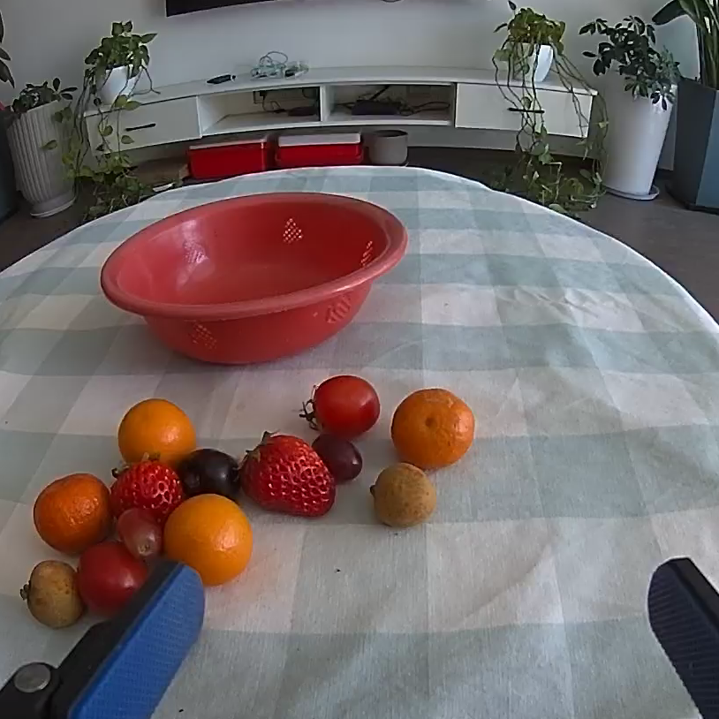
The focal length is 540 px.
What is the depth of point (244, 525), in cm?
19.9
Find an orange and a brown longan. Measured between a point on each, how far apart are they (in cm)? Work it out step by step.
Orange: pixel (431, 427), depth ~ 24.2 cm
Brown longan: pixel (404, 493), depth ~ 21.8 cm
Offset across the image ~ 2.8 cm
Depth offset = 24.2 - 21.8 = 2.4 cm
Total distance = sqrt(offset across the image**2 + depth offset**2) = sqrt(2.8**2 + 2.4**2) = 3.7 cm
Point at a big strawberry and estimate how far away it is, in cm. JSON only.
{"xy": [287, 474], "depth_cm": 21.9}
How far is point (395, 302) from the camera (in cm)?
36.7
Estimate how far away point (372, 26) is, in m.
1.829
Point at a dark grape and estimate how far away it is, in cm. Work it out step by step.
Position in the image: (338, 456)
Edge pixels: (323, 431), (355, 477)
Apparent span = sqrt((355 - 323)**2 + (477 - 431)**2) = 56 px
Physical span ~ 2.7 cm
Distance from the camera = focal length * physical span / apparent span = 540 * 2.7 / 56 = 26.0 cm
